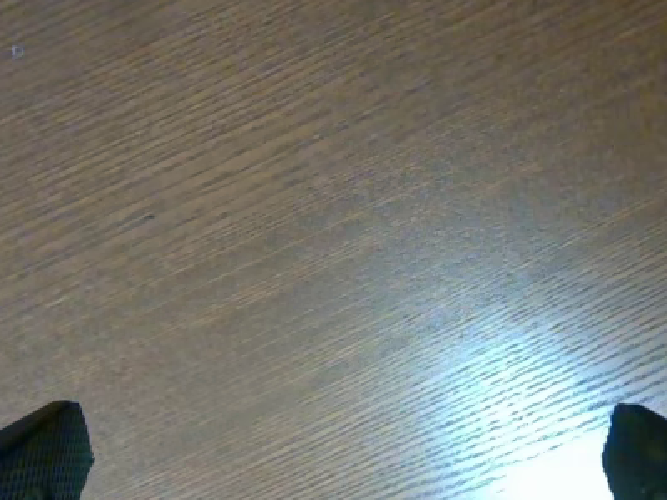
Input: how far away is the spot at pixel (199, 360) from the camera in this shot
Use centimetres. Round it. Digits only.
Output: 23
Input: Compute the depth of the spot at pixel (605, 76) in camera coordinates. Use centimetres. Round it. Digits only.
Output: 23
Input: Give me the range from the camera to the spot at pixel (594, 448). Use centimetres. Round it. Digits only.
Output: 27
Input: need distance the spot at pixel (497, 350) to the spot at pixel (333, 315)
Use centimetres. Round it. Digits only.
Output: 8
